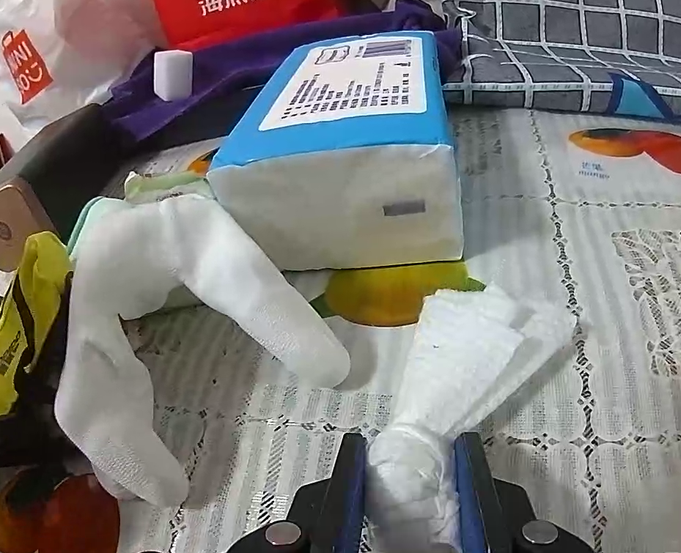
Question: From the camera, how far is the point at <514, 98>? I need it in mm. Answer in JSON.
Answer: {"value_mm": 258}

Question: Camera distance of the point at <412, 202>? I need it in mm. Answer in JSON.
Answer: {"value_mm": 158}

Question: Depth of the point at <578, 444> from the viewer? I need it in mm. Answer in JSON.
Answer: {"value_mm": 109}

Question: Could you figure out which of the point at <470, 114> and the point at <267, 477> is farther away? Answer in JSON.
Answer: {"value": "point at <470, 114>"}

